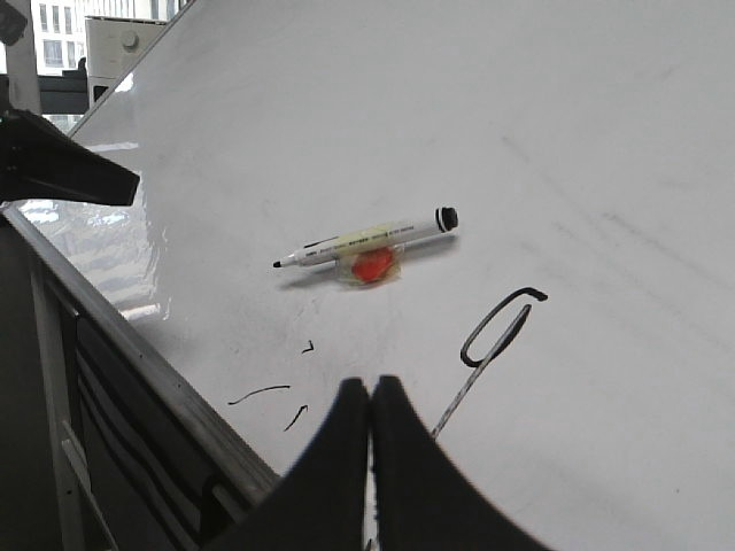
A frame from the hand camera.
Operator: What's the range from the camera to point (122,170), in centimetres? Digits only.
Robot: 31.3
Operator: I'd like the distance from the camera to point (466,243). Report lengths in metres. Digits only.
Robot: 0.340
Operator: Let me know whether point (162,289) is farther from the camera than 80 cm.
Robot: nope
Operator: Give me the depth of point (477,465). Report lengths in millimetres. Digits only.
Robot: 265
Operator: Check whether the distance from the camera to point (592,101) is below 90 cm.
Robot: yep
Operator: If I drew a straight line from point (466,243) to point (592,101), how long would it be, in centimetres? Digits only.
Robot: 11.7
